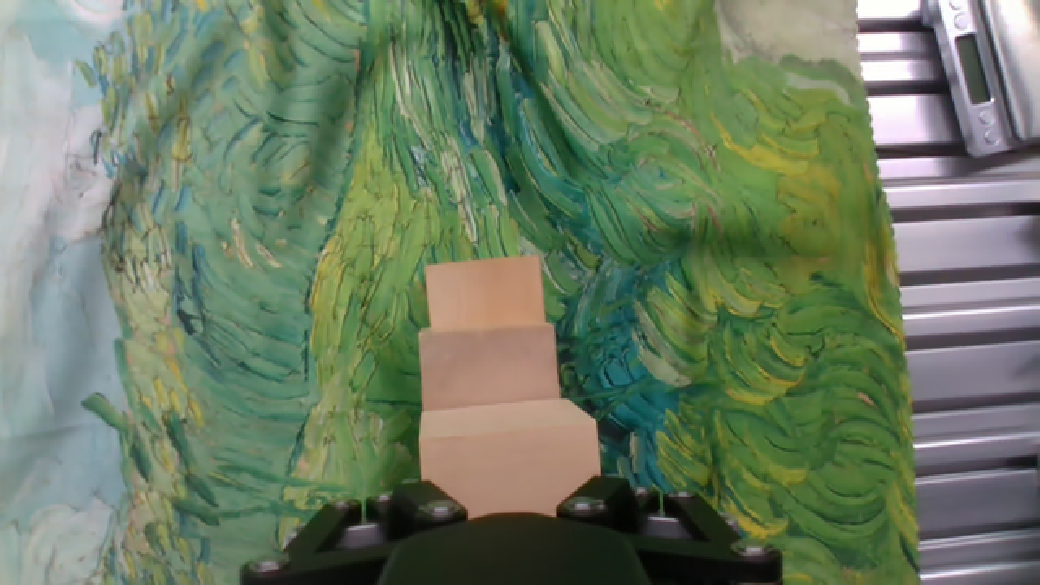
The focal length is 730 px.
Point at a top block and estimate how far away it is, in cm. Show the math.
Position in the image: (485, 293)
Edges: (427, 298), (542, 289)
Apparent size = sqrt((542 - 427)^2 + (298 - 289)^2) = 115 px
True size: about 5.7 cm
Depth = focal length * true size / apparent size = 730 * 5.7 / 115 = 36.2 cm
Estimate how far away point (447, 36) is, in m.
0.41
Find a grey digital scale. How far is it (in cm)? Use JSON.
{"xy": [987, 30], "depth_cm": 44.2}
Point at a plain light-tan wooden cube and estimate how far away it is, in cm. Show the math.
Position in the image: (489, 366)
Edges: (422, 370), (557, 361)
Apparent size = sqrt((557 - 422)^2 + (370 - 361)^2) = 135 px
True size: about 5.5 cm
Depth = focal length * true size / apparent size = 730 * 5.5 / 135 = 29.7 cm
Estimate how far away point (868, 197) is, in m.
0.45
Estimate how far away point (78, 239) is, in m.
0.39
